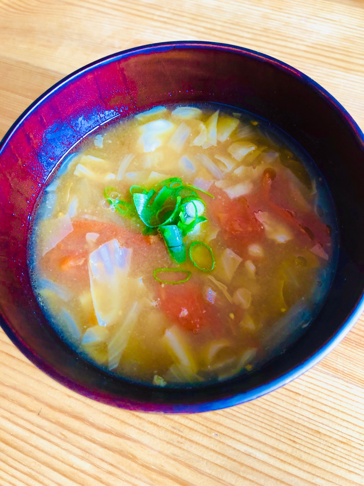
### Give the depth of the sliced onion at 57,232 relative to the camera.
Approximately 156 millimetres.

### What's the camera depth reading for the tomato piece at 79,251?
Approximately 152 millimetres.

### the depth at the translucent onion slice at 122,336?
Approximately 141 millimetres.

### How far is the sliced green onion at 171,270 from where the picture was taken?
Approximately 148 millimetres.

### Using depth, how far is the tomato piece at 79,251 from the cabbage piece at 109,281?
Approximately 14 millimetres.

### The spot at 52,111 — depth?
Approximately 149 millimetres.

